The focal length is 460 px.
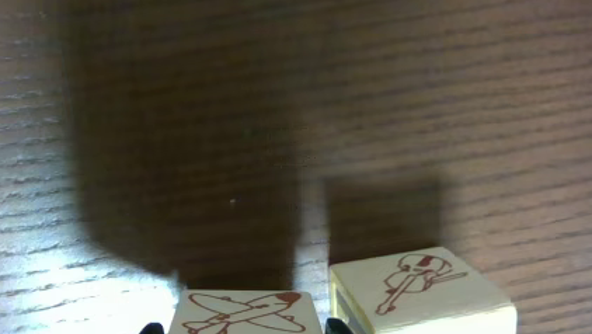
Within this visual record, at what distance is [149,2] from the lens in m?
0.093

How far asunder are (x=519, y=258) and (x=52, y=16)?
0.130 m

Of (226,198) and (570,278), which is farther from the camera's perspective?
(570,278)

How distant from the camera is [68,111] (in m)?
0.094

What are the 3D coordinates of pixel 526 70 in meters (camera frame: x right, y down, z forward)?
(0.054, -0.023, 0.118)

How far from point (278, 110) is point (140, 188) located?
0.036 meters

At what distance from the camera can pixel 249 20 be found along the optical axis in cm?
9.9

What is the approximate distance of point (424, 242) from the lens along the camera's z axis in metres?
0.122

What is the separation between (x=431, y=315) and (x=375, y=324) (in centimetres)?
1.2

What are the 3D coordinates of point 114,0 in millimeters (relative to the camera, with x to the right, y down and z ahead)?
(-38, -34, 92)

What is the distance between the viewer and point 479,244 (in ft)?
0.415

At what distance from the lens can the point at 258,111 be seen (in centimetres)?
10.4

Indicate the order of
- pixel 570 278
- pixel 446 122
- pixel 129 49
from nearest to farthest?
pixel 129 49 < pixel 446 122 < pixel 570 278

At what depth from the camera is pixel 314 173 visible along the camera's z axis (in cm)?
11.1

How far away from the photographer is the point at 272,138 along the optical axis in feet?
0.349

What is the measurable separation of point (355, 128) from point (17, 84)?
76 mm

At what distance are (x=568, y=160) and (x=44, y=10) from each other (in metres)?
0.130

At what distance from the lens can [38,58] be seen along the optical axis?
90 millimetres

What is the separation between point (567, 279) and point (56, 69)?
0.144m

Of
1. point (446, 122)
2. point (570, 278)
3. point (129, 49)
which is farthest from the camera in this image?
point (570, 278)

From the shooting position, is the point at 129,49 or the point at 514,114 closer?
the point at 129,49

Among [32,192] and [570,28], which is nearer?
[32,192]

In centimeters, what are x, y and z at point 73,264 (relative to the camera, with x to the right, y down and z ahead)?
(-5.3, 2.3, 10.1)
